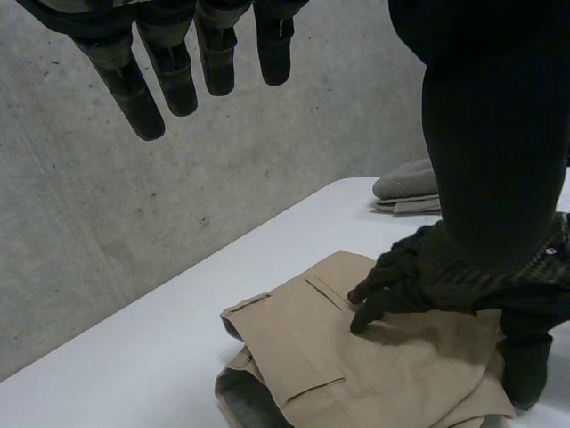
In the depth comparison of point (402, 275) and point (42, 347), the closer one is point (402, 275).
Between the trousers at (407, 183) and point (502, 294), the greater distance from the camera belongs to the trousers at (407, 183).
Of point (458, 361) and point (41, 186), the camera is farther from point (41, 186).
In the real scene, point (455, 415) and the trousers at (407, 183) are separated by 45.8 cm, point to point.
